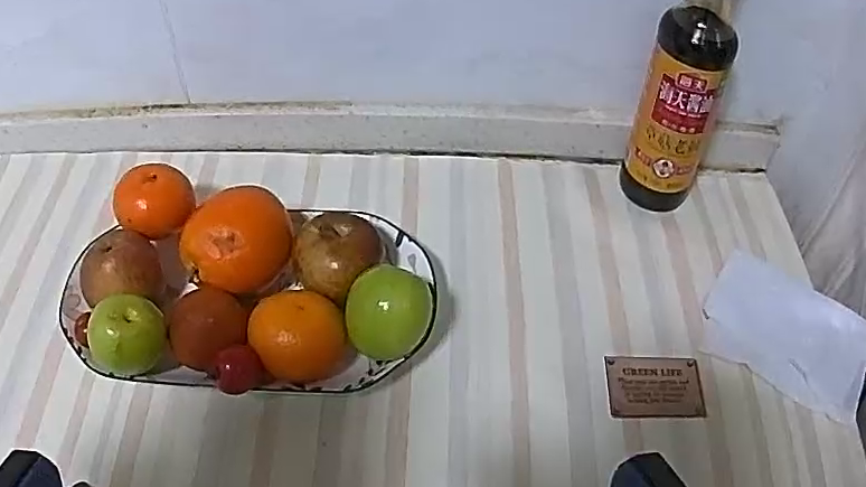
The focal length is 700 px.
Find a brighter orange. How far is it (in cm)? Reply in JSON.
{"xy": [297, 329], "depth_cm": 43.4}
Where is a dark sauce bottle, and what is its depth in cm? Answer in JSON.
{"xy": [695, 40], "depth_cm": 42.9}
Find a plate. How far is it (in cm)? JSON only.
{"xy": [359, 374], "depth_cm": 45.7}
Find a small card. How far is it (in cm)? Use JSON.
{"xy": [646, 384], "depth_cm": 45.1}
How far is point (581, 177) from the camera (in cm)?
57.9
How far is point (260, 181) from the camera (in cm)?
59.8
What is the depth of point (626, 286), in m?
0.504
